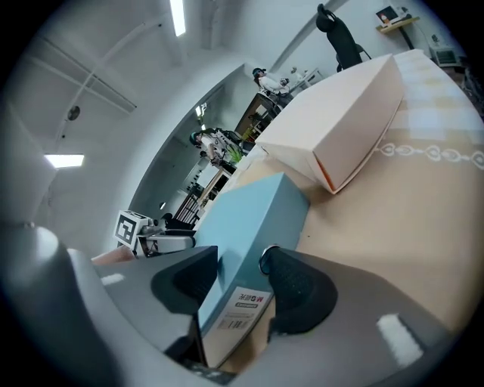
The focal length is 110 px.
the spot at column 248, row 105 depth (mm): 3767
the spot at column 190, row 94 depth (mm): 1962
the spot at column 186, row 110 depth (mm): 2035
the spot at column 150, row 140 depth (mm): 1972
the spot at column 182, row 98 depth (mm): 1940
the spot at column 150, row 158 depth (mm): 2054
